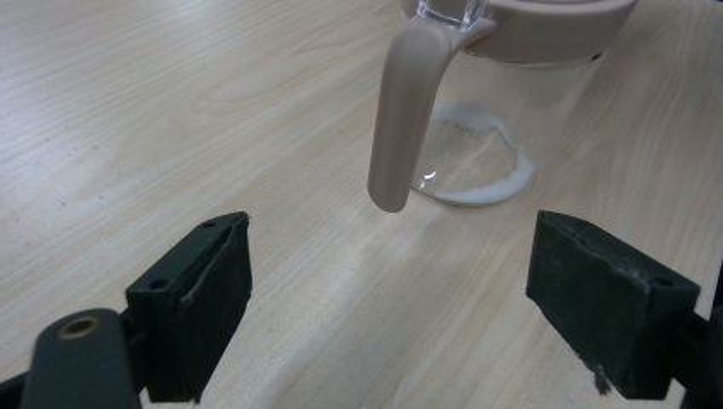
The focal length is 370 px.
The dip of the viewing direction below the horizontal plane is 51°.
